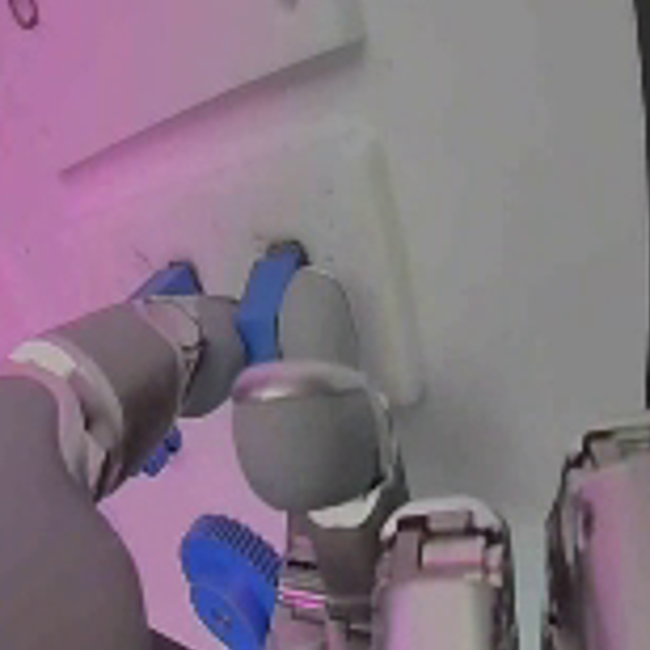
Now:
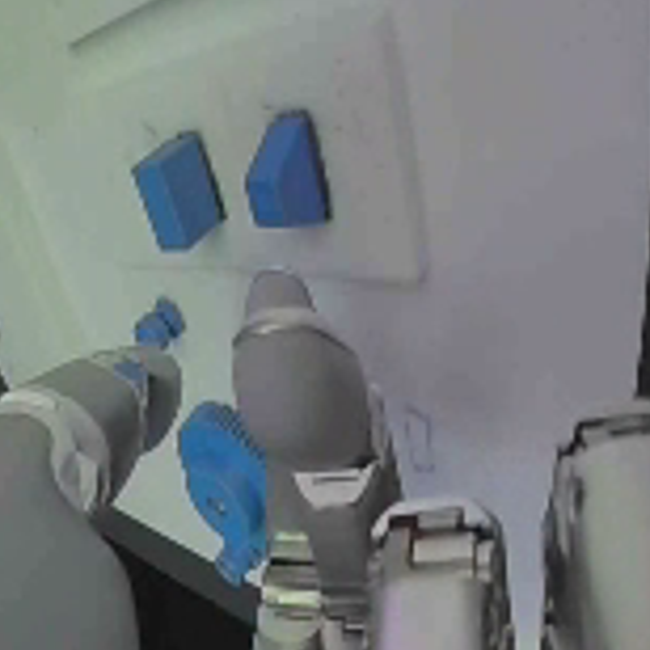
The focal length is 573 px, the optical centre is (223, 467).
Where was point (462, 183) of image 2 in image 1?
[456, 303]
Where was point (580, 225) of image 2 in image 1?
[576, 337]
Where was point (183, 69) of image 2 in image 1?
[173, 200]
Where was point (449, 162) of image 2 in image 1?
[443, 283]
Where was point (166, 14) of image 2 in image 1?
[154, 143]
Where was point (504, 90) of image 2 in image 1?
[495, 210]
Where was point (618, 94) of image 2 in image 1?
[610, 205]
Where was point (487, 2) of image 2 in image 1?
[475, 122]
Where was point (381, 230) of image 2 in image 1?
[378, 355]
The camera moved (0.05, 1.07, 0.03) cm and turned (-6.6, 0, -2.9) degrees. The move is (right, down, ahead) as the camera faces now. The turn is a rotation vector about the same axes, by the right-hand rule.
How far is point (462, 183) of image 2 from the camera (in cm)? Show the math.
In image 1: (456, 303)
Lens distortion: too large to triangulate
Estimated depth: about 11.7 cm
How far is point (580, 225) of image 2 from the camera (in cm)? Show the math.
In image 1: (576, 337)
Lens distortion: too large to triangulate
Estimated depth: about 10.4 cm
